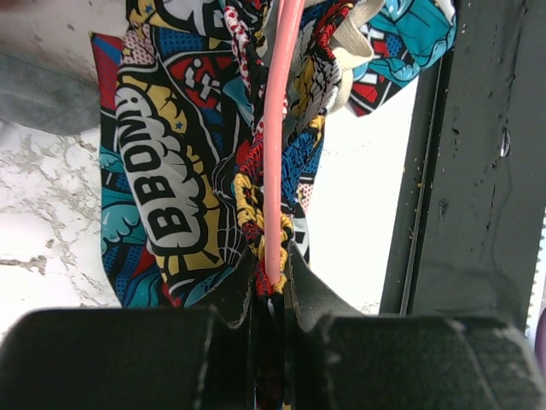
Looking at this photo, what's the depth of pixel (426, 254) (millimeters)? around 317 mm
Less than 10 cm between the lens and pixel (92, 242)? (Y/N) N
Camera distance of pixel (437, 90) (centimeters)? around 31.6 cm
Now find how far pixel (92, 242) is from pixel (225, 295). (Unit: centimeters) around 26.0 cm
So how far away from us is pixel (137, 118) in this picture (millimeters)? around 246 mm
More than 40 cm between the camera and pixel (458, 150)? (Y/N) N
